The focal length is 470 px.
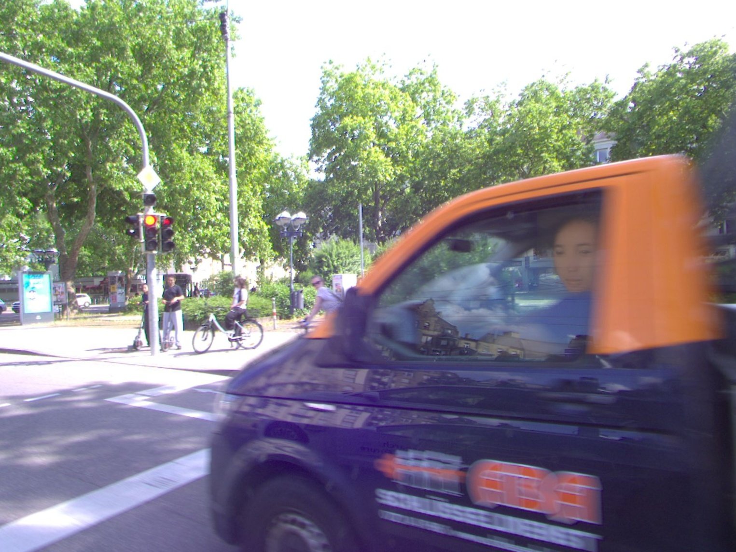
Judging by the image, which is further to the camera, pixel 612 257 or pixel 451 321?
pixel 451 321

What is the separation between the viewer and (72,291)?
27.3m

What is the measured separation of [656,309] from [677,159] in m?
0.48

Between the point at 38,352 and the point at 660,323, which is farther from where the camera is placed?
the point at 38,352

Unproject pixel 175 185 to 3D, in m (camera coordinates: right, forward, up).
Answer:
(-11.95, 28.69, 5.39)

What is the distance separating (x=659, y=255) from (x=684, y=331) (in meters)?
0.25

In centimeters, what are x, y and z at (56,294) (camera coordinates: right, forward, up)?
(-1637, 2368, -95)

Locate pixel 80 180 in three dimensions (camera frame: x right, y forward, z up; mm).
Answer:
(-21445, 33933, 6845)

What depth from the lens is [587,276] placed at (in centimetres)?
181

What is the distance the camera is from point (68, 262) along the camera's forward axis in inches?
1083

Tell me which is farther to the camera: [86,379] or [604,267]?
[86,379]

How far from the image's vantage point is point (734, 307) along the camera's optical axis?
1.61m

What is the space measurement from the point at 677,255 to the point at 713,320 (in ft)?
0.68

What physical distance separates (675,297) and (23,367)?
1151cm

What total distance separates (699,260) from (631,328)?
27cm

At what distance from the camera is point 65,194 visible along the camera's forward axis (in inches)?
1247

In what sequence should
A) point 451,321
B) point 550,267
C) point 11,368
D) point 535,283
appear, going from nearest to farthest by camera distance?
point 535,283 → point 451,321 → point 550,267 → point 11,368

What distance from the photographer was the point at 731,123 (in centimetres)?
159

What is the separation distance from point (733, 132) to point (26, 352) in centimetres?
1486

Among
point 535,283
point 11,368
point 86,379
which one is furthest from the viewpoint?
point 11,368

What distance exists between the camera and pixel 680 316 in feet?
4.83

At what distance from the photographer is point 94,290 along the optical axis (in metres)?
76.4

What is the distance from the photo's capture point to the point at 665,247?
1.56 m
